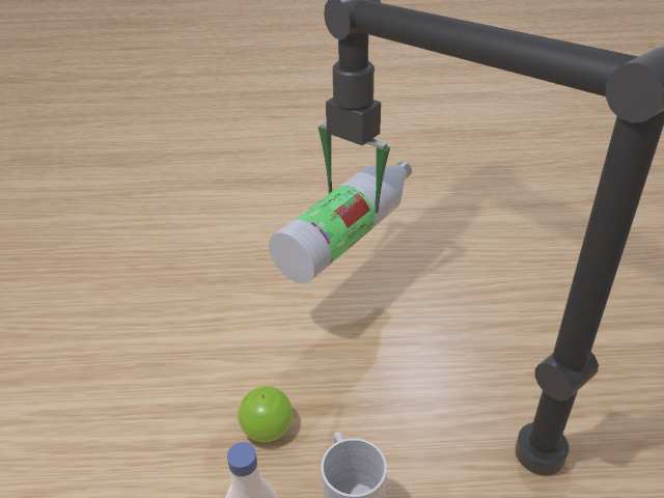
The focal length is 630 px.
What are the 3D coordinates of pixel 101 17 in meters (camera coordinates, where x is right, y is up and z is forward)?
(-0.896, 0.900, 2.448)

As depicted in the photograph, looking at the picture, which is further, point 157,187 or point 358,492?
point 157,187

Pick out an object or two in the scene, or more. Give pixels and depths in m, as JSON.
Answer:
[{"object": "mug", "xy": [353, 469], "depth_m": 0.855}, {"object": "bottle", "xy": [336, 223], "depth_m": 0.943}]

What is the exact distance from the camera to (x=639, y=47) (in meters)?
2.099

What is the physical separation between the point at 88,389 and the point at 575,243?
37.86 inches

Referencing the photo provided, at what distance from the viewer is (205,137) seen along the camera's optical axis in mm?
1674

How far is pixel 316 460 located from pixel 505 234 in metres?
0.651

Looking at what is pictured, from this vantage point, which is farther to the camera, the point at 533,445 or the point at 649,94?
the point at 533,445

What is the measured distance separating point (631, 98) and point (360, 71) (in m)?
0.395

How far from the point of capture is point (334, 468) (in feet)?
2.748

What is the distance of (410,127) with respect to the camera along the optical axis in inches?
66.76

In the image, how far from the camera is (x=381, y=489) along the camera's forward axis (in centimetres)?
77.3

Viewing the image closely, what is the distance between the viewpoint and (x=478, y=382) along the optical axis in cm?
101.6

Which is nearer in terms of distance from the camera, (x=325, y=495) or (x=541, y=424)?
(x=325, y=495)

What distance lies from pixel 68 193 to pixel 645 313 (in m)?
1.251

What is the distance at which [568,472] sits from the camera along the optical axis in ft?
2.913

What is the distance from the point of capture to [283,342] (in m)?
1.092

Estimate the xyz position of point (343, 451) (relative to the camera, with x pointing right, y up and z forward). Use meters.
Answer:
(0.016, -0.266, 0.826)
